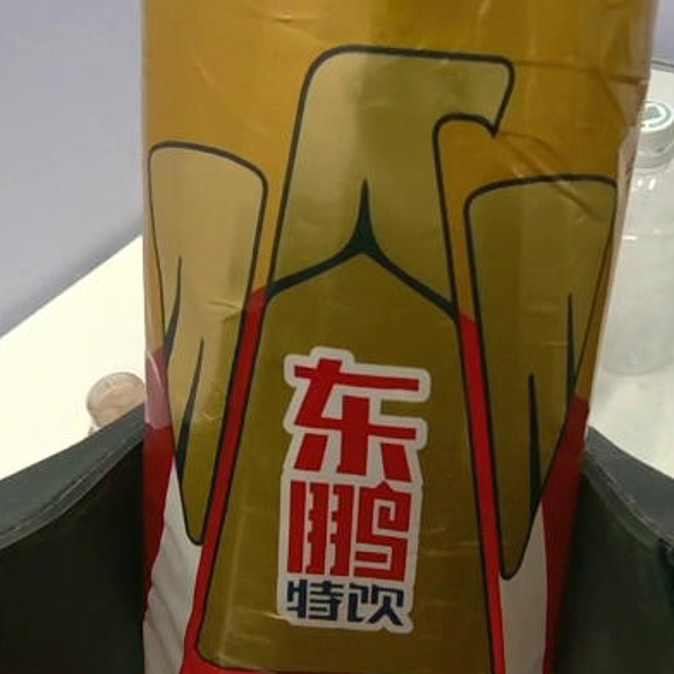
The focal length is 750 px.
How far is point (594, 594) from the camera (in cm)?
9.4
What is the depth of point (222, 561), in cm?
9.0
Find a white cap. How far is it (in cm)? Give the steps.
Pixel: (655, 153)
Edges: (653, 165), (662, 102)
Size in the image = √((662 − 653)² + (165 − 102)²) = 64 px
Physical size ≈ 3.4 cm
Distance = focal length × physical size ÷ size in the image = 750 × 3.4 ÷ 64 = 39.8 cm
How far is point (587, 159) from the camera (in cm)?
8.2
